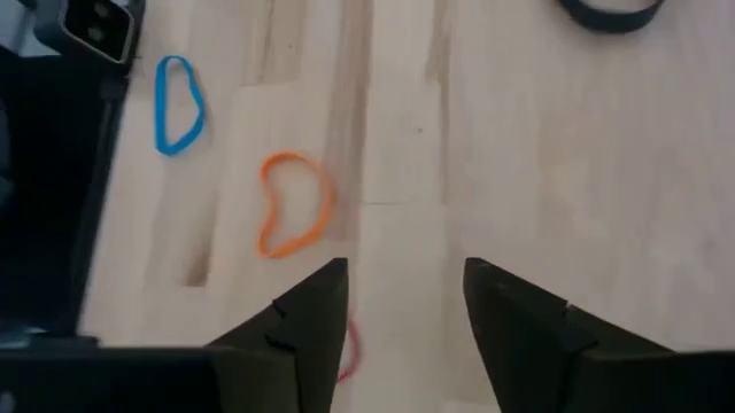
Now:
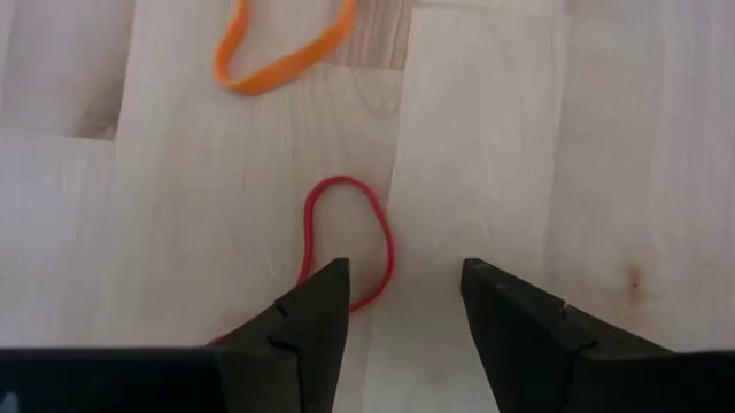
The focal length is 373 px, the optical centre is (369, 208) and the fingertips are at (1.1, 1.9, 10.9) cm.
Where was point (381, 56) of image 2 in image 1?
[346, 234]
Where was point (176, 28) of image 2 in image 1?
[237, 223]
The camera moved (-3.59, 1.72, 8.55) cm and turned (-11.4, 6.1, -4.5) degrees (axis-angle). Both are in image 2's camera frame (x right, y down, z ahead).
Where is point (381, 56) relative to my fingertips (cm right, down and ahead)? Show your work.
Match in image 1: (346, 234)
Lens distortion: small
Corrected for the turn = (346, 234) rotated by (11.4, -6.1, 4.5) degrees = (306, 156)
Shift in y = 156 − 56 = 100 px
Pixels from centre = 156 − 208 = -52 px
Depth = (focal length × move down − pixels from centre × move ahead) / shift = (373 × 1.72 − (-52) × 8.55) / 100 = (641.56 − (-444.6)) / 100 = 1086.16 / 100 = 10.9 cm
Right of the camera = (x − centre x) × depth / focal length = (381 − 369) × 10.9 / 373 = 0.4 cm
Down from the camera = (y − centre y) × depth / focal length = (56 − 208) × 10.9 / 373 = -4.4 cm
From the fingertips = (right, down, depth) − fingertips = (0.4, -4.4, 10.9) − (1.1, 1.9, 10.9) = (-0.7, -6.3, 0.0) cm
Between the fingers? no
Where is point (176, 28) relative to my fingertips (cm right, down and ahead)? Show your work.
Match in image 1: (237, 223)
Lens distortion: small
Corrected for the turn = (237, 223) rotated by (11.4, -6.1, 4.5) degrees = (190, 134)
Shift in y = 134 − 28 = 106 px
Pixels from centre = 134 − 208 = -74 px
Depth = (focal length × move down − pixels from centre × move ahead) / shift = (373 × 1.72 − (-74) × 8.55) / 106 = (641.56 − (-632.7)) / 106 = 1274.26 / 106 = 12.0 cm
Right of the camera = (x − centre x) × depth / focal length = (176 − 369) × 12.0 / 373 = -6.2 cm
Down from the camera = (y − centre y) × depth / focal length = (28 − 208) × 12.0 / 373 = -5.8 cm
From the fingertips = (right, down, depth) − fingertips = (-6.2, -5.8, 12.0) − (1.1, 1.9, 10.9) = (-7.3, -7.7, 1.1) cm
Between the fingers? no
